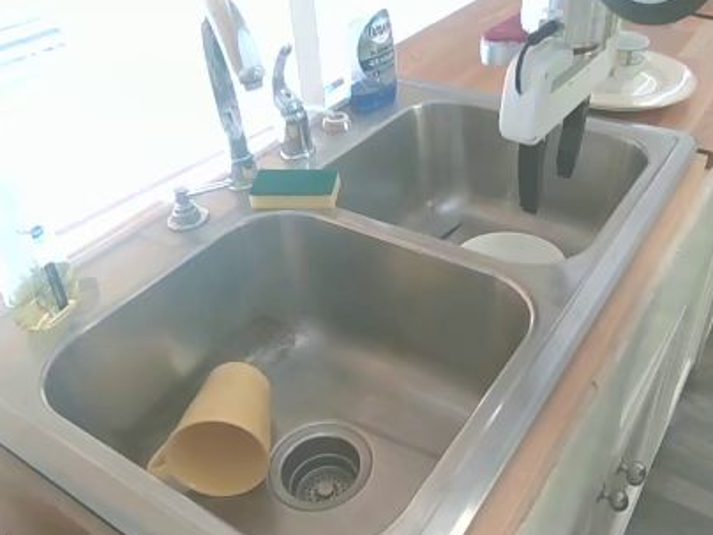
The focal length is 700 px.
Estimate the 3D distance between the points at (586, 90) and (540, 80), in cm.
12.7
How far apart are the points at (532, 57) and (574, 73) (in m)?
0.09
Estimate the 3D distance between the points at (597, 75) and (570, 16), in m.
0.12
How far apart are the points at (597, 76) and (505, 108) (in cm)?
15.6
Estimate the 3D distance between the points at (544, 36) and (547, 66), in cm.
2.9
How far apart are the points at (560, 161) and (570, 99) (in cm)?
11.6
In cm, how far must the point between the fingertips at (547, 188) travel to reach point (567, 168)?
4.1
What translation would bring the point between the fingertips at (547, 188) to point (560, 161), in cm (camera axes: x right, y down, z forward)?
1.8, -3.1, 2.4
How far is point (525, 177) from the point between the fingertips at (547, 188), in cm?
6.5
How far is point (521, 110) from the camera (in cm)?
61.0
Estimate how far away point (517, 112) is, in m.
0.61
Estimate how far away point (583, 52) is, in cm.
64.2
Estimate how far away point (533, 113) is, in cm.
60.7
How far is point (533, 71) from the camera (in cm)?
59.6
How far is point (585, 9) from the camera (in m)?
0.60
